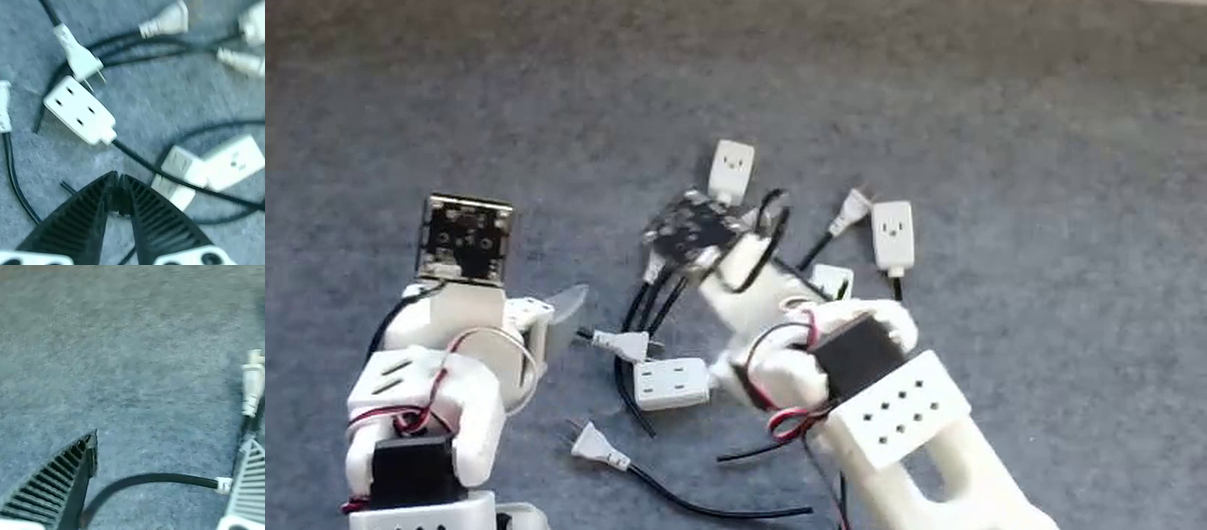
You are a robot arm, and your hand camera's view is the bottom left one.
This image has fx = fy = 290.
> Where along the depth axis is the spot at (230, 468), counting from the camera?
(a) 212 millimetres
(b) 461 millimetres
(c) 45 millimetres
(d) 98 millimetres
a
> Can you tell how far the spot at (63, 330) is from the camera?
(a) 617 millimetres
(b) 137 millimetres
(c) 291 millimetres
c
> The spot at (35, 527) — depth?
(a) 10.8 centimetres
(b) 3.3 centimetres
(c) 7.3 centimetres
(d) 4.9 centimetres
c
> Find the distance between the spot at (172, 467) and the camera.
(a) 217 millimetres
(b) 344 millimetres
a
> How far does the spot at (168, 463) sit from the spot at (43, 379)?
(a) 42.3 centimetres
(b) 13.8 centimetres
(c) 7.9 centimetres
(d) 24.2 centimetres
b
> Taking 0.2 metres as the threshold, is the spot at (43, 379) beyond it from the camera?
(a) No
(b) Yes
b
